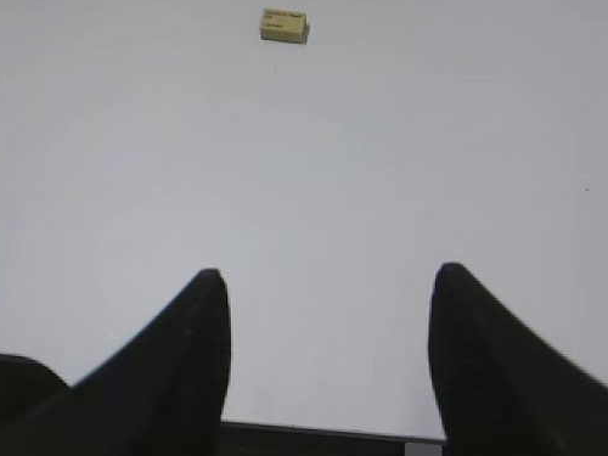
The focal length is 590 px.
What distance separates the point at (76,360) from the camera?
around 33.3 cm

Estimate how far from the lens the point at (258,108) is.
around 40.5 cm

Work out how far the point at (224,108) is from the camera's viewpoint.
around 40.6 cm

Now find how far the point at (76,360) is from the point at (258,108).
around 19.0 cm

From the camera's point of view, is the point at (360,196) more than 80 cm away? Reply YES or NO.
NO

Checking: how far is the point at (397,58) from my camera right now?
around 42.3 cm

